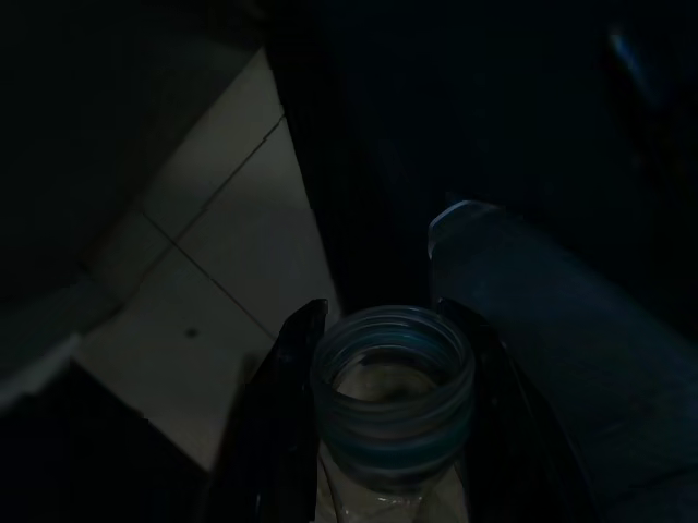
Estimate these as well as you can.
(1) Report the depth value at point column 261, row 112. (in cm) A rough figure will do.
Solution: about 56 centimetres
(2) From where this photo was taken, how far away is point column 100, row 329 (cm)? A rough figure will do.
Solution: about 75 centimetres
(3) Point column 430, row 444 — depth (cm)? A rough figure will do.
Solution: about 7 centimetres
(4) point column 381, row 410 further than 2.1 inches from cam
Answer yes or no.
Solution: yes
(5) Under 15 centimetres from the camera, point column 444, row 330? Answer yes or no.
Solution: yes
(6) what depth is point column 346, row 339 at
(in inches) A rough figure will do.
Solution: about 3 inches
